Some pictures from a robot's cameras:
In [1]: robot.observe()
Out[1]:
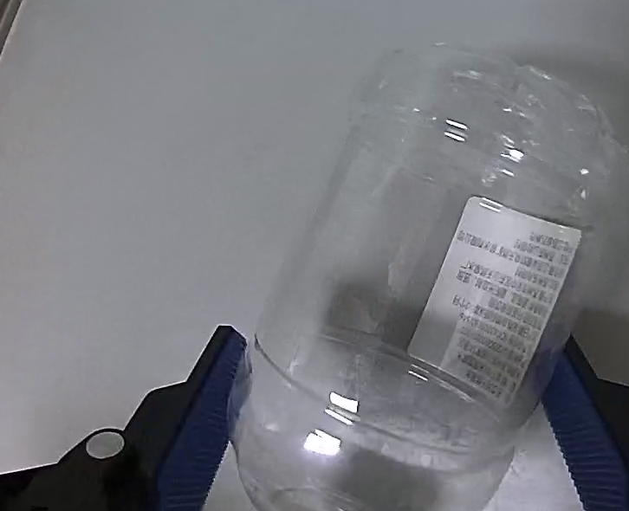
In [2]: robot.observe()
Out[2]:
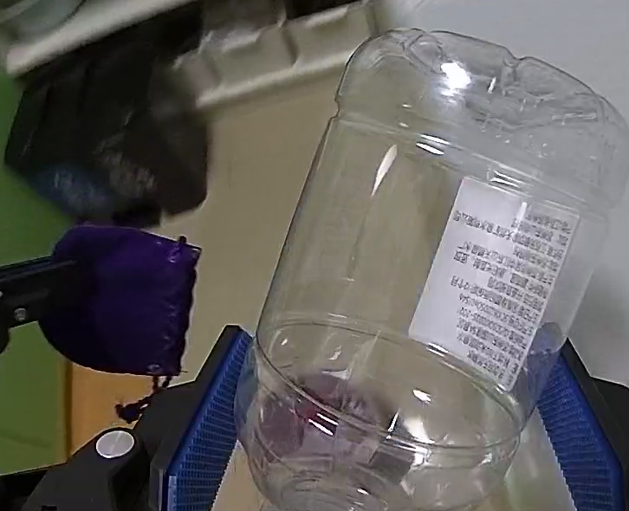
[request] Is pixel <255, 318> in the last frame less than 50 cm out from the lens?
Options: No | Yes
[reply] No
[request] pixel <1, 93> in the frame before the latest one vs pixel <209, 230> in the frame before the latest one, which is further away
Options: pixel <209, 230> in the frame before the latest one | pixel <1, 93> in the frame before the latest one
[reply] pixel <1, 93> in the frame before the latest one
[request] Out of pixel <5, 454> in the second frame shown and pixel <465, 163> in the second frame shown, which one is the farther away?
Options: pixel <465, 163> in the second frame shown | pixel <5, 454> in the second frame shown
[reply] pixel <5, 454> in the second frame shown
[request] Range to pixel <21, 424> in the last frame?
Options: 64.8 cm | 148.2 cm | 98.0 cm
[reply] 98.0 cm
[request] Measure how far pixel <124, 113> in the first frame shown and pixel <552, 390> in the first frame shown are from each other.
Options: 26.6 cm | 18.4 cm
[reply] 18.4 cm
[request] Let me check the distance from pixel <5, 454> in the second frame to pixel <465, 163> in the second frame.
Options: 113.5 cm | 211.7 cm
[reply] 113.5 cm
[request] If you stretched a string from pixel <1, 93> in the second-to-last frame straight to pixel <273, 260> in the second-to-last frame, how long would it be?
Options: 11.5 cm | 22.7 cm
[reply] 22.7 cm
